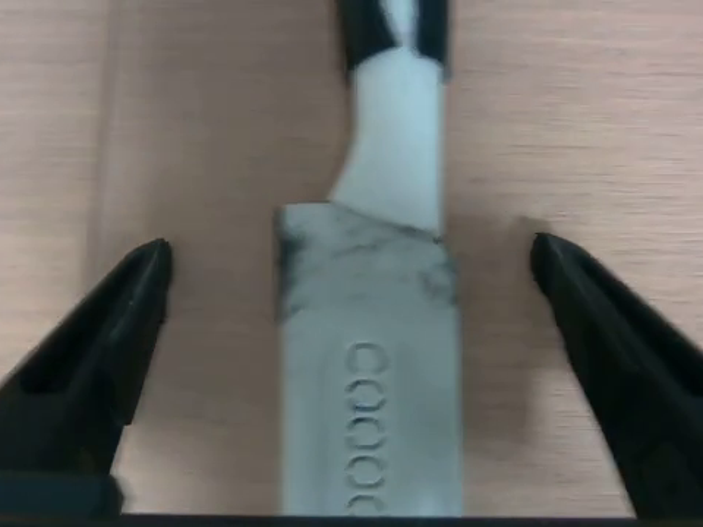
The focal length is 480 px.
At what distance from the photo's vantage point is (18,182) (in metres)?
0.141

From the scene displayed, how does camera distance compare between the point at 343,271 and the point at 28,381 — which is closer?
the point at 28,381

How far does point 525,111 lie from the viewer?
15.5cm

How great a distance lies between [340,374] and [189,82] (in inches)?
4.09

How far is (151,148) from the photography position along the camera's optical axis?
145 mm

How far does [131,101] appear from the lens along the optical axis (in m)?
0.148

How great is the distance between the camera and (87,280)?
0.448ft

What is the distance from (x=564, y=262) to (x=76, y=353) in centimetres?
10.6

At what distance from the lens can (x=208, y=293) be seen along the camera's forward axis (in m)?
0.136

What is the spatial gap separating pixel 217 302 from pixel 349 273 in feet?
0.136

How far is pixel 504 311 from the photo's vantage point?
142 mm

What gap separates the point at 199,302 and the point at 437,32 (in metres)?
0.101

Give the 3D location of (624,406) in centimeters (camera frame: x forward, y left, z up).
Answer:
(9.0, -5.0, -2.6)

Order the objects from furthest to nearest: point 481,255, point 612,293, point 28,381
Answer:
point 481,255 → point 612,293 → point 28,381

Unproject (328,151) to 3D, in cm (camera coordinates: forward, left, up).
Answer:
(14.5, 0.7, 3.4)

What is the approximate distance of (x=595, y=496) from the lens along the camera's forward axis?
13.5 cm

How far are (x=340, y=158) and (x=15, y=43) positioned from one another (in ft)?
0.384

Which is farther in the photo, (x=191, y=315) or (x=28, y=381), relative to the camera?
(x=191, y=315)

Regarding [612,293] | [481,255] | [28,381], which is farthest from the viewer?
[481,255]

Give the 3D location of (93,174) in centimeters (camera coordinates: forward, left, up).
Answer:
(14.3, 8.1, 2.8)

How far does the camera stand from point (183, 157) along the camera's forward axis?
145 mm

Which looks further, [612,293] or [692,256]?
[692,256]

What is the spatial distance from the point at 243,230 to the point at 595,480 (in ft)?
0.400
